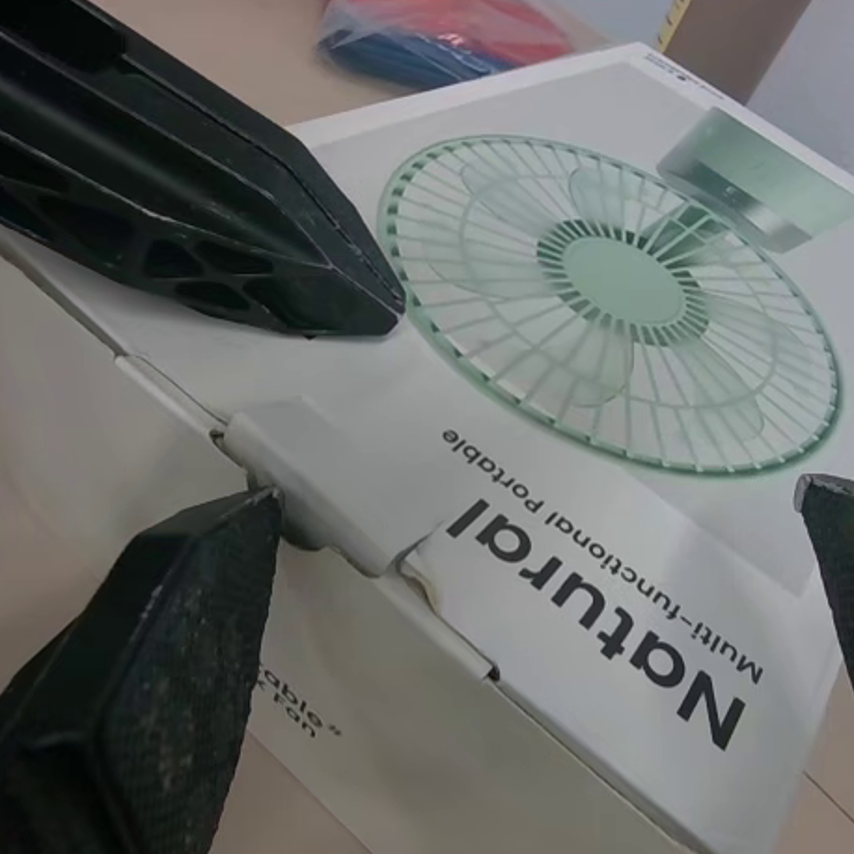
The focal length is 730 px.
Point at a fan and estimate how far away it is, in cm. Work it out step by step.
Location: (612, 308)
Endpoints: (392, 177), (823, 435)
Size in pixels = √((823 - 392)² + (435 - 177)²) = 502 px
Real size ≈ 10.5 cm
Distance from the camera = focal length · real size / size in pixels = 730 · 10.5 / 502 = 15.3 cm
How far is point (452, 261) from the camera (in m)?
0.146
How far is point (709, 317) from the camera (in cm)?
16.2
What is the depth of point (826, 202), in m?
0.224
